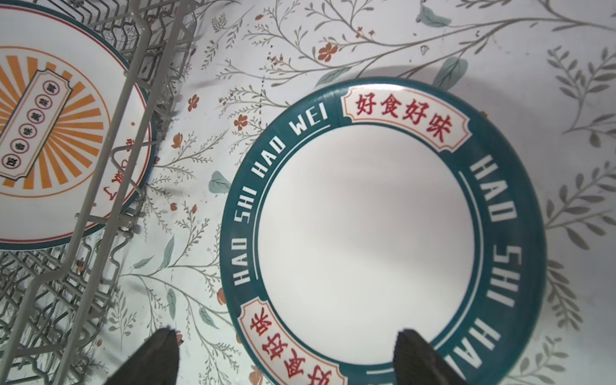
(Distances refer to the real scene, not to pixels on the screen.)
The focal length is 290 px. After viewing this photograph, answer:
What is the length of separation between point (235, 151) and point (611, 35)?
23.6 centimetres

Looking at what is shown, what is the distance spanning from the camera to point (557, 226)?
14.6 cm

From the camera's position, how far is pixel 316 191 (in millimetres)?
198

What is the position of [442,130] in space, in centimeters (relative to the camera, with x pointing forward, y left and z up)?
(16.5, -7.3, 3.2)

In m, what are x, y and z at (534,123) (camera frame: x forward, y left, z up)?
(0.159, -0.117, 0.034)

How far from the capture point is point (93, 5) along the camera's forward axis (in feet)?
1.430

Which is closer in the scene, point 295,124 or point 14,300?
point 295,124

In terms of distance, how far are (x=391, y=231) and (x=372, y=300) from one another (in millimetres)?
38

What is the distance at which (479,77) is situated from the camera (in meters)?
0.175

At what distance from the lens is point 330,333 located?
0.567 feet

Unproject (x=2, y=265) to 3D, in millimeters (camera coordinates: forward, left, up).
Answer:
(389, 440, -99)

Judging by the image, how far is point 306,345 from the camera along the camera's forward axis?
0.572 feet

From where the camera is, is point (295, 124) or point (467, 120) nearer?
point (467, 120)

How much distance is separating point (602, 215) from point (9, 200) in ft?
1.233

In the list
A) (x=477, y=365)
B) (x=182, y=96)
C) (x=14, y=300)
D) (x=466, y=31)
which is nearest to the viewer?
(x=477, y=365)

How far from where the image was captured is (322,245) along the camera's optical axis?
188 mm

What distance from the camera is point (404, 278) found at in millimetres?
167

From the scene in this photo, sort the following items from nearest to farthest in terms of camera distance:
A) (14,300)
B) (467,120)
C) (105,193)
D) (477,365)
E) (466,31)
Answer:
(477,365), (467,120), (466,31), (105,193), (14,300)

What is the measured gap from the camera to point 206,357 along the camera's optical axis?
0.695 feet

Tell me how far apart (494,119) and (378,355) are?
0.136 meters

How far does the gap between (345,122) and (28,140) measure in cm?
25.3

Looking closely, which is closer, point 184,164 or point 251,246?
point 251,246

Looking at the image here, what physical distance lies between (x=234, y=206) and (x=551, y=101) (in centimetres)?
19.5
